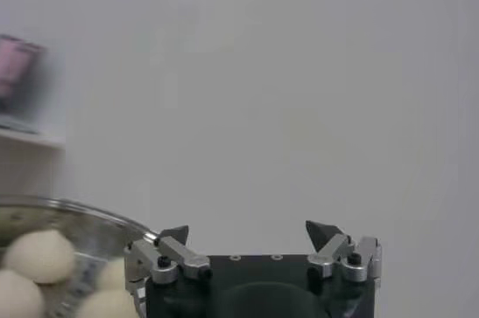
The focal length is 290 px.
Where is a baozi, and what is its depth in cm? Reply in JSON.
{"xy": [38, 253], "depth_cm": 34.5}
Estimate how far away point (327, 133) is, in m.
0.55
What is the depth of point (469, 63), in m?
0.48
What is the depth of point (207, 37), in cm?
73.5
